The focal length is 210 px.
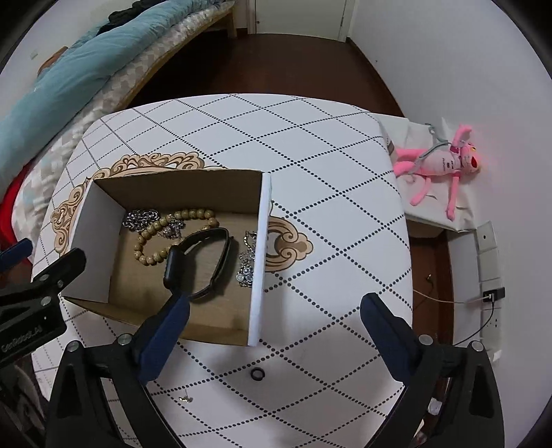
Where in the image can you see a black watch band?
(204, 261)

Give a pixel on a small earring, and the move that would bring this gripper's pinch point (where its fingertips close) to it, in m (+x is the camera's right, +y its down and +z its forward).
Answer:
[186, 398], offset (-0.087, 0.125, 0.020)

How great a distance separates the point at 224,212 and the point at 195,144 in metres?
0.115

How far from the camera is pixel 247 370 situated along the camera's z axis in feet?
0.538

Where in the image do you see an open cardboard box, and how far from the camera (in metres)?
(259,248), 0.129 metres

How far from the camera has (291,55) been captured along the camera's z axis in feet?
3.688

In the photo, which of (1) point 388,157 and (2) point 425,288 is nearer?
(1) point 388,157

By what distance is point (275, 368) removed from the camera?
16.6cm

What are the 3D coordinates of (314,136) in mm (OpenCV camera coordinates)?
(52, -127, 254)

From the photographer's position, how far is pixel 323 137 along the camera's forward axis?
25.4cm

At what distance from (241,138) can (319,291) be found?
0.203 m

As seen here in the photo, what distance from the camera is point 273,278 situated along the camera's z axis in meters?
0.194

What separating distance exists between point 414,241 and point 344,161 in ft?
2.036

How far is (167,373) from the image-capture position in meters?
0.157

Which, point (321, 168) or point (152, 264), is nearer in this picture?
point (152, 264)

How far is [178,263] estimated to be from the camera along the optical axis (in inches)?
6.56

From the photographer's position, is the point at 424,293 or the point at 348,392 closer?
the point at 348,392

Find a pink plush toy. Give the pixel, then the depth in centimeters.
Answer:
(441, 165), 48.5 centimeters

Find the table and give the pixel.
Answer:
[310, 155]

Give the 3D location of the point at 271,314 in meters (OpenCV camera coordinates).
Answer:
(-0.002, 0.072, 0.183)

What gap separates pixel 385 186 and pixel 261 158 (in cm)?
15.5

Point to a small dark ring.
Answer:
(258, 373)

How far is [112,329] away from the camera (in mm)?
166
